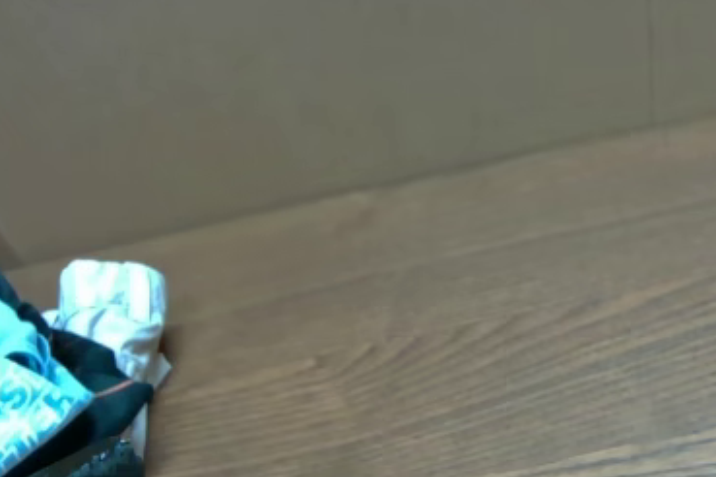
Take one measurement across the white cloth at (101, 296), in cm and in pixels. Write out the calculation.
Physical size ≈ 7.4 cm
Edges: (65, 272), (162, 336)
Size in pixels = √((162 − 65)² + (336 − 272)²) = 116 px
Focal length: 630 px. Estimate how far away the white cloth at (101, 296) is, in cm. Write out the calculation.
Distance from the camera = focal length × physical size ÷ size in pixels = 630 × 7.4 ÷ 116 = 40.2 cm
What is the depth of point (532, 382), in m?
0.346
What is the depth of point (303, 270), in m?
0.511
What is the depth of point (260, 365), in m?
0.412
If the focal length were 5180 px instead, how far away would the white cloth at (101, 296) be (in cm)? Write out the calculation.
Distance from the camera = focal length × physical size ÷ size in pixels = 5180 × 7.4 ÷ 116 = 330.4 cm
